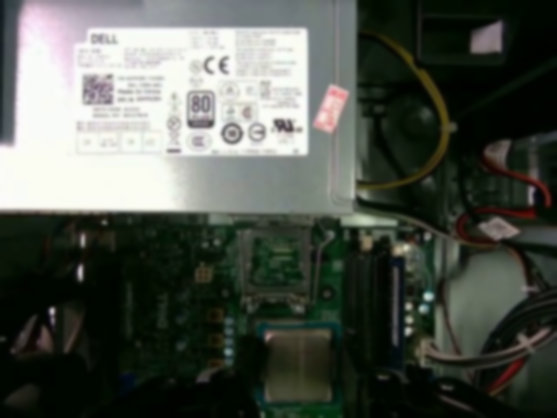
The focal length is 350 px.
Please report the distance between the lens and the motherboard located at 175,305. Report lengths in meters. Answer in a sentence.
The distance between the lens and the motherboard located at 175,305 is 0.254m.
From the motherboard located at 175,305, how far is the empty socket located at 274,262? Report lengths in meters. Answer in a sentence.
distance from the motherboard located at 175,305 to the empty socket located at 274,262 is roughly 0.080m
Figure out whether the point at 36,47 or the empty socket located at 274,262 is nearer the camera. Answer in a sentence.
Between the point at 36,47 and the empty socket located at 274,262, the nearer to the camera turns out to be the point at 36,47.
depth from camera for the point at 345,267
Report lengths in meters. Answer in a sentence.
The z-distance from the camera to the point at 345,267 is 0.255m.
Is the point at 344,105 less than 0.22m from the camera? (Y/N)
Y
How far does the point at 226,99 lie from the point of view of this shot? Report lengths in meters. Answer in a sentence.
The image puts the point at 226,99 at a depth of 0.113m.
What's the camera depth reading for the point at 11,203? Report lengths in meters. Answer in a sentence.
The range from the camera to the point at 11,203 is 0.113m.
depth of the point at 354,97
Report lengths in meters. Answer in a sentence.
The scene depth at the point at 354,97 is 0.114m.
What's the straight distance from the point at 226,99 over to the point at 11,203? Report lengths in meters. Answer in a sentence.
The estimated distance from the point at 11,203 to the point at 226,99 is 0.079m.
